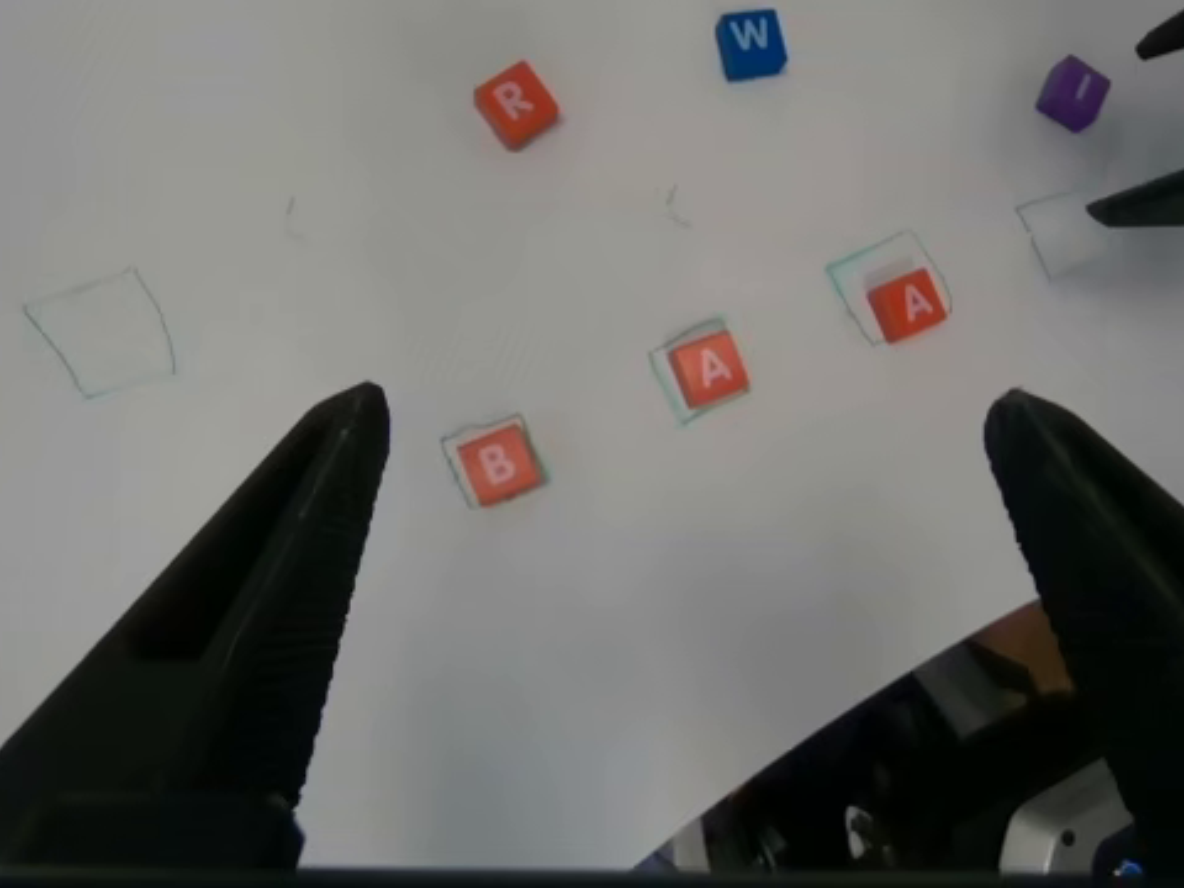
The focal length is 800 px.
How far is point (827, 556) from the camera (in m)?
0.407
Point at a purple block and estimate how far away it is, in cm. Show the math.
Position in the image: (1074, 90)
Opposite edges: (1057, 119), (1091, 67)
Apparent size = sqrt((1091 - 1057)^2 + (119 - 67)^2) = 62 px
Real size: about 3.2 cm
Distance from the camera = focal length * real size / apparent size = 800 * 3.2 / 62 = 41.3 cm
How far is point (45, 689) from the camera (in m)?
0.339
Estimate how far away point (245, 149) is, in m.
0.372
